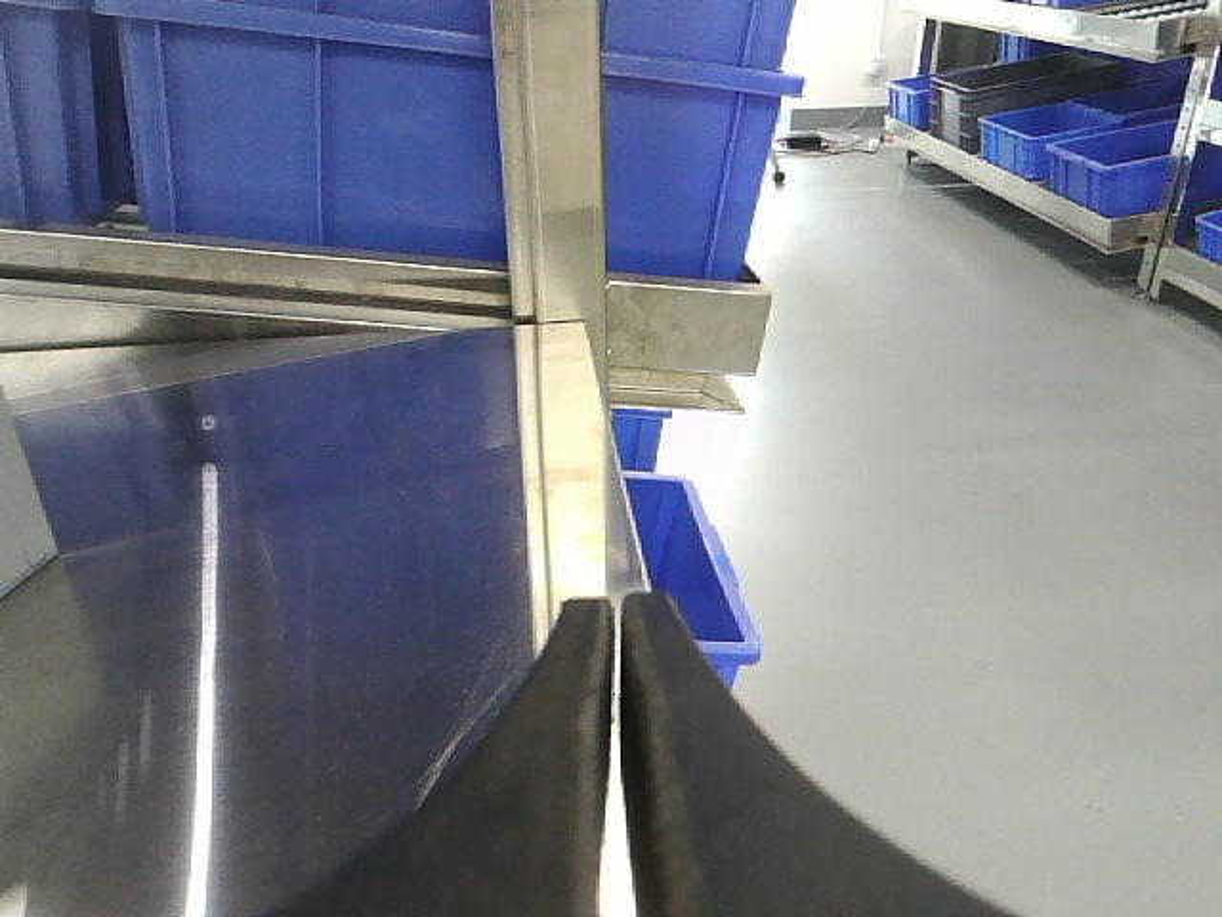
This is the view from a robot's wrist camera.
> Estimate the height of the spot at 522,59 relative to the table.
It's 17.1 cm up.
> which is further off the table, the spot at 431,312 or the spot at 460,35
It's the spot at 460,35.
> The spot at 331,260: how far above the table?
It's 3.8 cm up.
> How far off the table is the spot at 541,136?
It's 12.7 cm up.
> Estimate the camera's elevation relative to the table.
It's 21.9 cm up.
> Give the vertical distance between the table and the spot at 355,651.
Its height is 0.0 cm.
